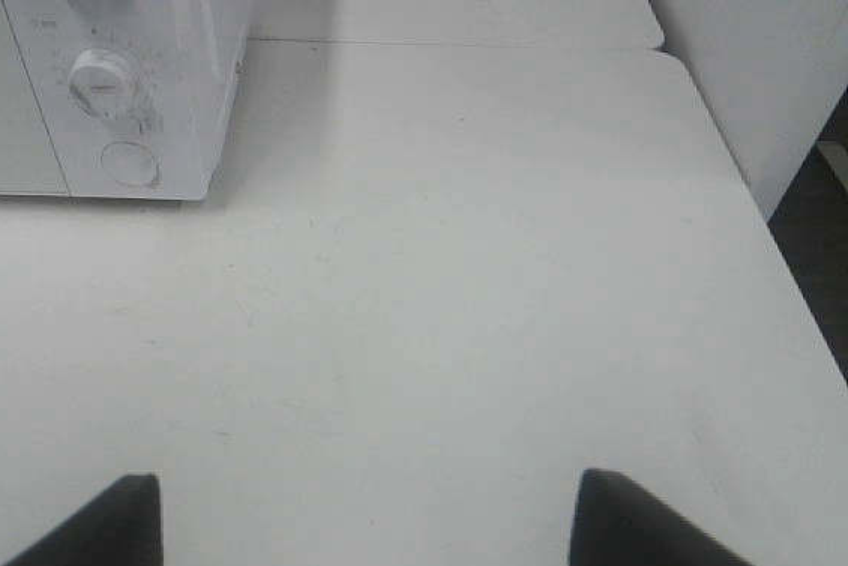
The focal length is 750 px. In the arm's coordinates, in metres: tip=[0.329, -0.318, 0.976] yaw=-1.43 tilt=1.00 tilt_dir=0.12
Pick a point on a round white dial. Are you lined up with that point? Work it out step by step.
Round white dial: at (102, 78)
Going straight down, the gripper lands: below the picture
Gap right in the picture ≈ -0.138 m
Gap up in the picture ≈ 0.325 m
Picture right, in the arm's axes = (cos(yaw), sin(yaw)) = (cos(-1.43), sin(-1.43)) = (0.140, -0.990)
Picture up, in the arm's axes = (-sin(yaw), cos(yaw)) = (0.990, 0.140)
Move = gap right · picture right + gap up · picture up = -0.138 · (0.140, -0.990) + 0.325 · (0.990, 0.140) = (0.302, 0.182) m
Goal = tip + move = (0.329, -0.318) + (0.302, 0.182) = (0.631, -0.136) m
Distance to move = √(0.302² + 0.182²) = 0.353 m
Lined up (within 0.02 m)? 0.353 ≥ 0.02, so no
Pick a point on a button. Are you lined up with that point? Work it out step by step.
Button: at (129, 164)
Going straight down, the gripper lands: below the picture
Gap right in the picture ≈ -0.138 m
Gap up in the picture ≈ 0.336 m
Picture right, in the arm's axes = (cos(yaw), sin(yaw)) = (cos(-1.43), sin(-1.43)) = (0.140, -0.990)
Picture up, in the arm's axes = (-sin(yaw), cos(yaw)) = (0.990, 0.140)
Move = gap right · picture right + gap up · picture up = -0.138 · (0.140, -0.990) + 0.336 · (0.990, 0.140) = (0.313, 0.184) m
Goal = tip + move = (0.329, -0.318) + (0.313, 0.184) = (0.642, -0.134) m
Distance to move = √(0.313² + 0.184²) = 0.363 m
Lined up (within 0.02 m)? 0.363 ≥ 0.02, so no
